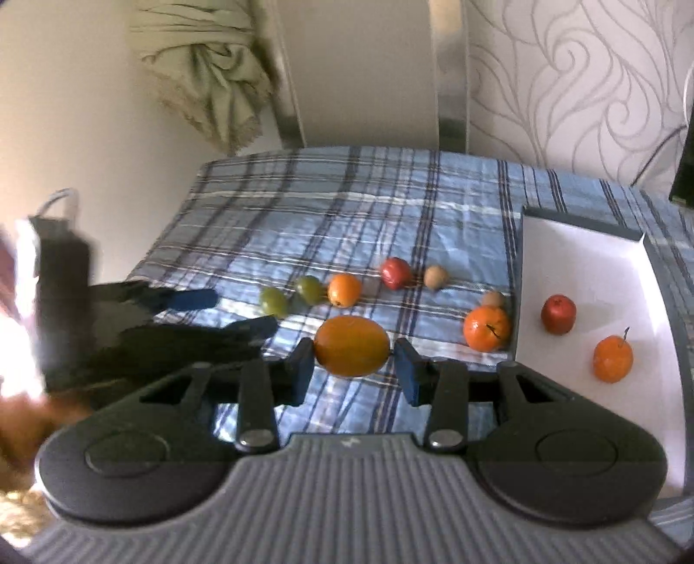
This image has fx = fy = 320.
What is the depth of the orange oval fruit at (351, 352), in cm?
14.2
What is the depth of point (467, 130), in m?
0.532
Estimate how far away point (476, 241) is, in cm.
35.3
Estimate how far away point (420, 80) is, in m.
0.489
